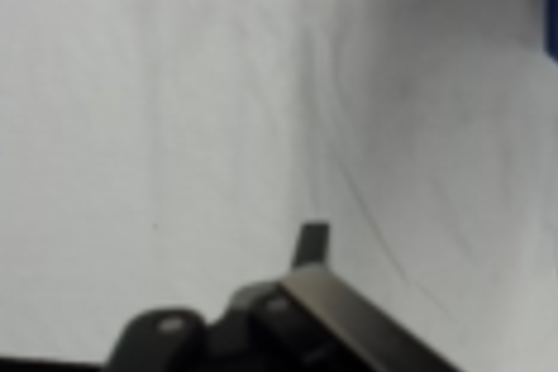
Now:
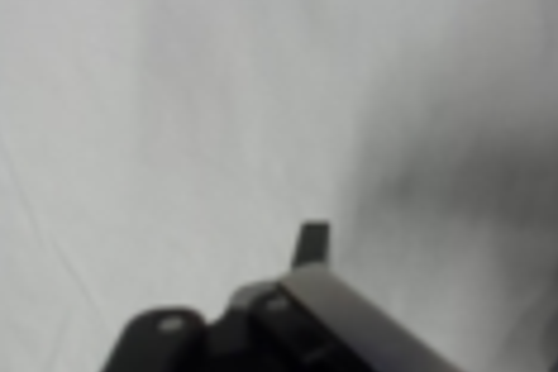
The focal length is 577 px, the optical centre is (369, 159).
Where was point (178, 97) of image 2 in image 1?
[494, 180]
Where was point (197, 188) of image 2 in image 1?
[507, 224]
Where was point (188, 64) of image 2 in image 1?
[499, 162]
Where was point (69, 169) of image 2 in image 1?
[424, 235]
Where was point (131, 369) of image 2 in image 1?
on the gripper
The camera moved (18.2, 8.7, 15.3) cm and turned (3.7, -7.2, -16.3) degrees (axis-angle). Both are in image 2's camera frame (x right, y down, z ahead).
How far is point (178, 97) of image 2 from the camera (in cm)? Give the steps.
Match in image 1: (494, 180)
Lens distortion: small
Without the rotation = (494, 180) rotated by (-3.7, 7.2, 16.3) degrees = (556, 265)
Parallax in x = 556 - 178 = 378 px
Pixels from centre = 556 - 369 = 187 px
Depth = (focal length * move right - pixels from centre * move ahead) / parallax = (577 * 18.2 - 187 * 15.3) / 378 = (10501.4 - 2861.1) / 378 = 7640.3 / 378 = 20.2 cm
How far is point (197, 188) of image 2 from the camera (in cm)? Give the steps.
Match in image 1: (507, 224)
Lens distortion: small
Without the rotation = (507, 224) rotated by (-3.7, 7.2, 16.3) degrees = (557, 313)
Parallax in x = 557 - 197 = 360 px
Pixels from centre = 557 - 369 = 188 px
Depth = (focal length * move right - pixels from centre * move ahead) / parallax = (577 * 18.2 - 188 * 15.3) / 360 = (10501.4 - 2876.4) / 360 = 7625 / 360 = 21.2 cm
